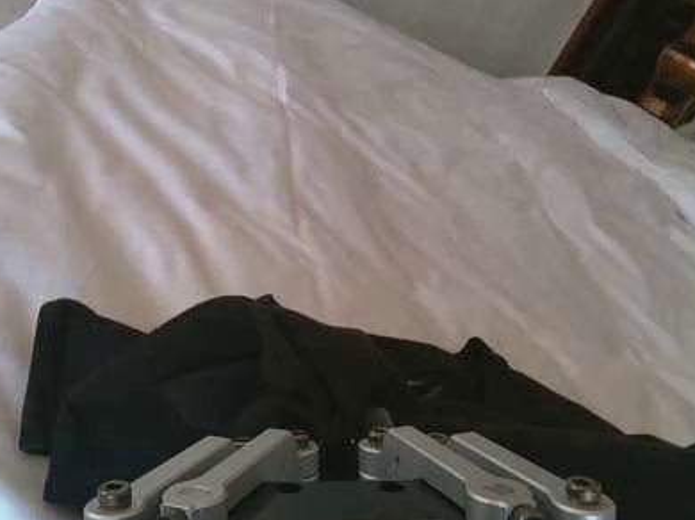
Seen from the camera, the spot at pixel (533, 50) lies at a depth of 3827 mm.
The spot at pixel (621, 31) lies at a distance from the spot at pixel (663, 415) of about 3478 mm.
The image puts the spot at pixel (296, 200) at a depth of 588 mm.
